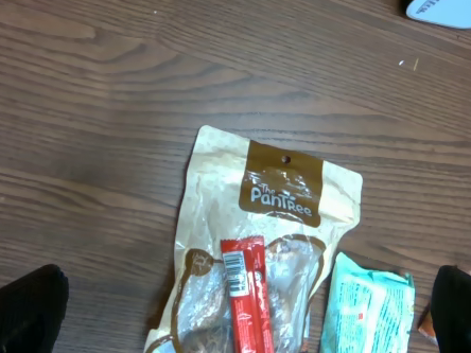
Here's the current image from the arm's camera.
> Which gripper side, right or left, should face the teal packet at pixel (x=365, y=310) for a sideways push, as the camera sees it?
right
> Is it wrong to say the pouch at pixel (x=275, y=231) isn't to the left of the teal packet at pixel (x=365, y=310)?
yes
